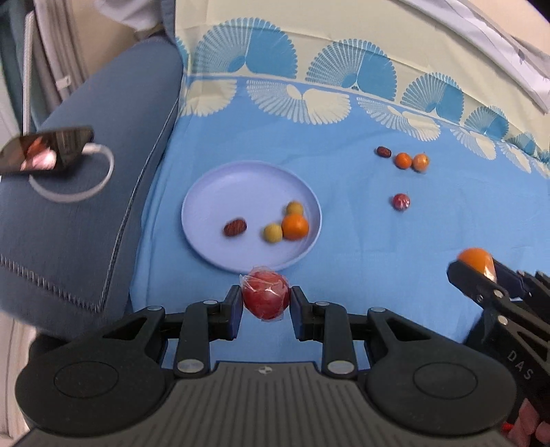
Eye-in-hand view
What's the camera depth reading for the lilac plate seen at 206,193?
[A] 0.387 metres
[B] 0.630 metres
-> A
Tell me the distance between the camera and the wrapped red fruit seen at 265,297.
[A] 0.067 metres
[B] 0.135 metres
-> B
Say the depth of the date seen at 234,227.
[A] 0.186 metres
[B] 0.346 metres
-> B
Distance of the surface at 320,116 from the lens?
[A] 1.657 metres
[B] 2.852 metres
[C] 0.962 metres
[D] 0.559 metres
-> D
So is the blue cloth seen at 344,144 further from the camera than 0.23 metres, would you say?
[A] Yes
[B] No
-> A
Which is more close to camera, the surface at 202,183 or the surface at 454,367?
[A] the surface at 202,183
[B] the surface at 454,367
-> B
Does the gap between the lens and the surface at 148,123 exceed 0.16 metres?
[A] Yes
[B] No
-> A
